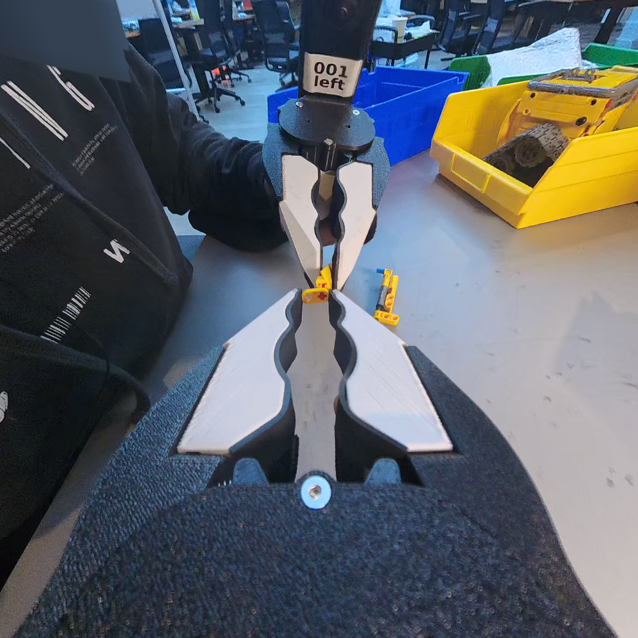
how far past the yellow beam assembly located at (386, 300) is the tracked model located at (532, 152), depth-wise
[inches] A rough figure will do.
By about 3 inches.
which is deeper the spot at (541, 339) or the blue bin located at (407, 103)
The blue bin located at (407, 103), by depth.
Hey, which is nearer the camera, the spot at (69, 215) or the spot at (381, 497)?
Closer: the spot at (381, 497)
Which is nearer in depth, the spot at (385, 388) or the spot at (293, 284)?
The spot at (385, 388).
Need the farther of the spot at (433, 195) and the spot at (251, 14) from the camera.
I think the spot at (251, 14).
